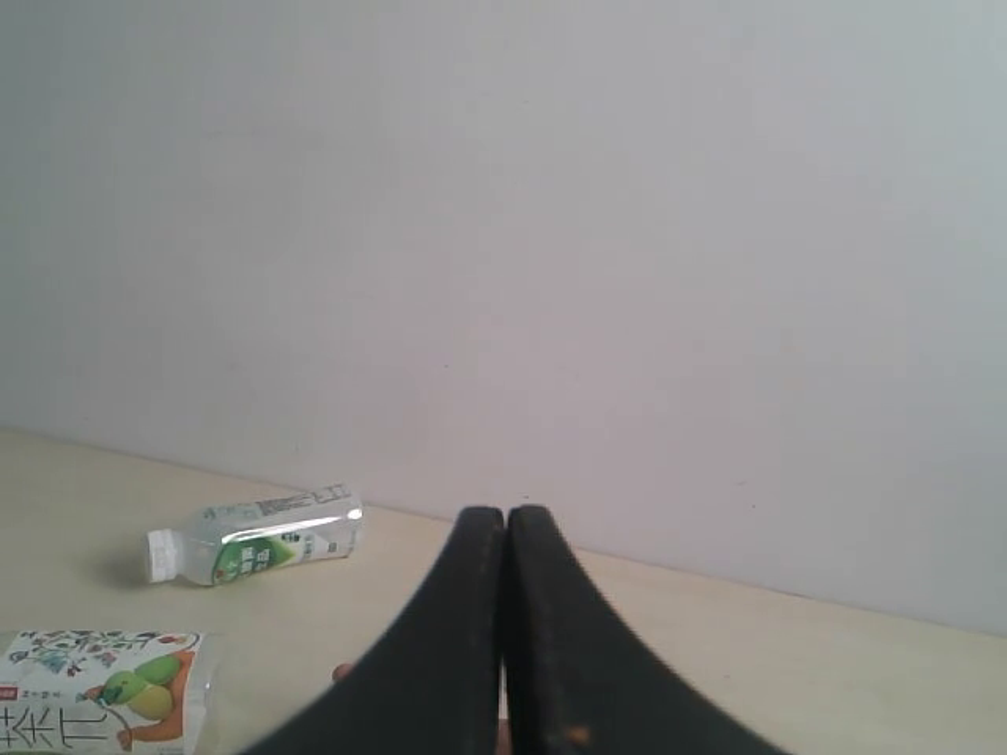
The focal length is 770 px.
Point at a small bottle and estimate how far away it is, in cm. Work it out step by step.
Position in the image: (236, 541)
Opposite edges: (248, 503), (260, 570)
Size in the image = sqrt((260 - 248)^2 + (570 - 503)^2) = 68 px
Real size ≈ 5.6 cm
Depth = focal length * real size / size in the image = 770 * 5.6 / 68 = 63.4 cm
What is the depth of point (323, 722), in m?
0.064
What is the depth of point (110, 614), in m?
0.598
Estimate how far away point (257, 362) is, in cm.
78.9
